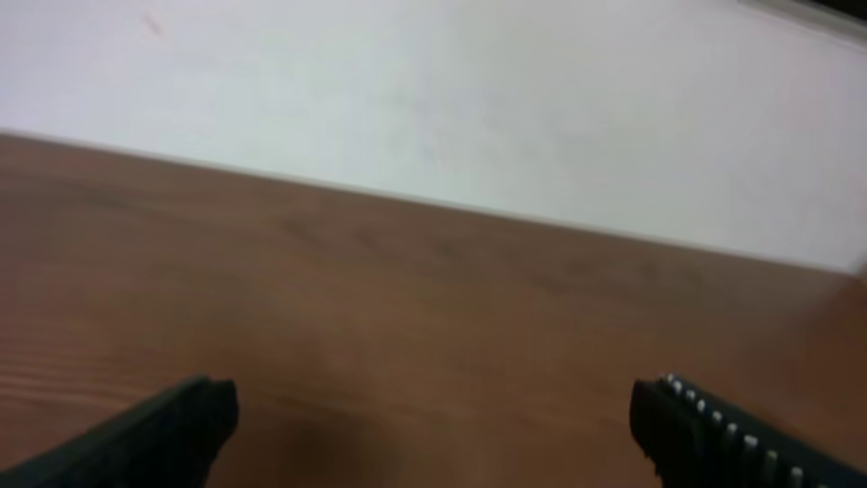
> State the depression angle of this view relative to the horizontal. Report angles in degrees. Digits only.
37
